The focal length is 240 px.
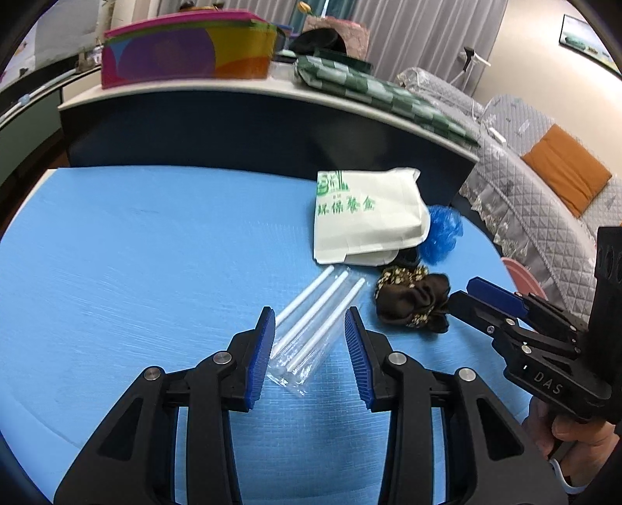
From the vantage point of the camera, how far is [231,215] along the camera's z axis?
0.208m

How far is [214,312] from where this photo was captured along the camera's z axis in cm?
14.9

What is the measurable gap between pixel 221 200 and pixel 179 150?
9.1cm

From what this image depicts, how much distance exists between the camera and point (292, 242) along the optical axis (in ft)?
0.675

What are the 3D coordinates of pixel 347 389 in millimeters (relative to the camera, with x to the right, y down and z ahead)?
(23, 88, 136)

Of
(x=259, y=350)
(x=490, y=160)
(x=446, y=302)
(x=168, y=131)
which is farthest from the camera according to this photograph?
(x=490, y=160)

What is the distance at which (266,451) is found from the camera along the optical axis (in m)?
0.100

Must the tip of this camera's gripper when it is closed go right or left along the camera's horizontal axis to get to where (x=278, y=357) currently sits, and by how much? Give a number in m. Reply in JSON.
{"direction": "left", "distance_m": 0.020}

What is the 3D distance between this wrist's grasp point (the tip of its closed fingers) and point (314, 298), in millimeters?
44

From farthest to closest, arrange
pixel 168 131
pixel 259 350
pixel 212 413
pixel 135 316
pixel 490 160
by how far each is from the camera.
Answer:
pixel 490 160, pixel 168 131, pixel 135 316, pixel 259 350, pixel 212 413

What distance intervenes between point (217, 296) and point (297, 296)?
5.7 cm

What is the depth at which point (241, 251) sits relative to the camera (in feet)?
0.611

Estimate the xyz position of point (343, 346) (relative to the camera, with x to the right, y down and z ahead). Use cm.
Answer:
(2.2, 6.4, 15.6)

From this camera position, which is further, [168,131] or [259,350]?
[168,131]

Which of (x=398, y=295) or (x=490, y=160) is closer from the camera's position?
(x=398, y=295)

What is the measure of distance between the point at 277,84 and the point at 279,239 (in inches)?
6.80

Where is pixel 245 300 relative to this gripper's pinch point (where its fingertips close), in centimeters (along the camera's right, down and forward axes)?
(-4.6, -0.2, 3.0)

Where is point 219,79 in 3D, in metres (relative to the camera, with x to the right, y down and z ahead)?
(-0.100, -0.190, 0.196)

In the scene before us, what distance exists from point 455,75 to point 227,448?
8.285 ft

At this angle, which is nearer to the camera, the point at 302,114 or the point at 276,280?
the point at 276,280

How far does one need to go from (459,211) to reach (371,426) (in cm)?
101.1

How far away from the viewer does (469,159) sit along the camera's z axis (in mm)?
251

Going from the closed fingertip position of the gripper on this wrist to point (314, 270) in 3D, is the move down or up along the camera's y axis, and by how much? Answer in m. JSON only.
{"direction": "up", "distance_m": 0.021}

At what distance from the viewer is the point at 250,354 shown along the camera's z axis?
7.9 cm

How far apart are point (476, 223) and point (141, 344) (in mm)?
1020

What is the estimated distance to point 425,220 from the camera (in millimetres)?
177

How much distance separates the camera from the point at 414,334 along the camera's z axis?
17.4 centimetres
